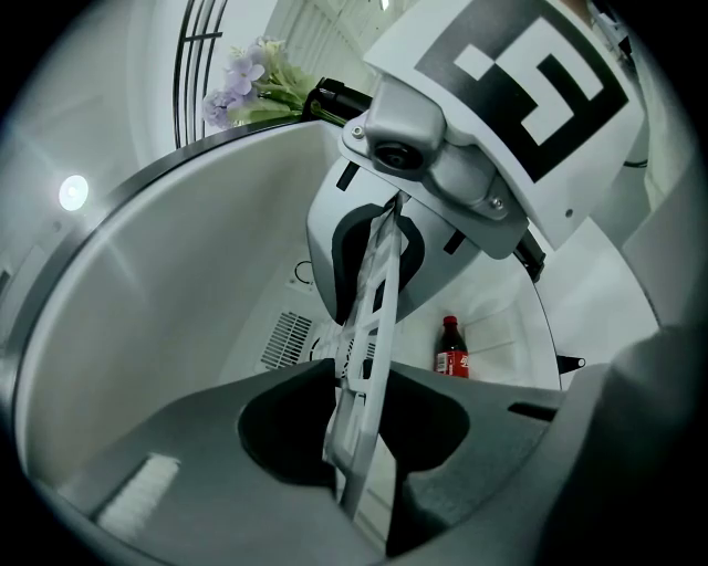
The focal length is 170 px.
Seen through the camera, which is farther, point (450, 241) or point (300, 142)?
point (300, 142)

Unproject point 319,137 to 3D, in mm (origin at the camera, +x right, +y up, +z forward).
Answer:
(-37, 162, 152)

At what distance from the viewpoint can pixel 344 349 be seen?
0.100 metres

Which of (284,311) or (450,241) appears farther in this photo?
(284,311)

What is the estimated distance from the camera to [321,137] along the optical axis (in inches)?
6.09

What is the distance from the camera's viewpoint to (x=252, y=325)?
21.1cm

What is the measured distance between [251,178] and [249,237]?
0.171ft

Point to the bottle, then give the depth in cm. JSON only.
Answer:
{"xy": [450, 348], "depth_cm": 27.7}

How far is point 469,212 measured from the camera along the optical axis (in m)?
0.077

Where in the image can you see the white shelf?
(373, 290)

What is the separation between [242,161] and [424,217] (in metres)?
0.116

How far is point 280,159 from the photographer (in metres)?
0.115

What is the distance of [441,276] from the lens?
0.101m

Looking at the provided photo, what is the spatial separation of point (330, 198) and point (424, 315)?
0.322 meters

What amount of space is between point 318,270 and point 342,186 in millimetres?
60

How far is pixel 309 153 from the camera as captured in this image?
0.507ft

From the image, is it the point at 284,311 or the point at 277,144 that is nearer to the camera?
the point at 277,144

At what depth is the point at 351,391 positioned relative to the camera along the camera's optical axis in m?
0.068

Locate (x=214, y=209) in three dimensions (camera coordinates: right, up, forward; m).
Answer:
(-0.079, 0.041, 0.075)
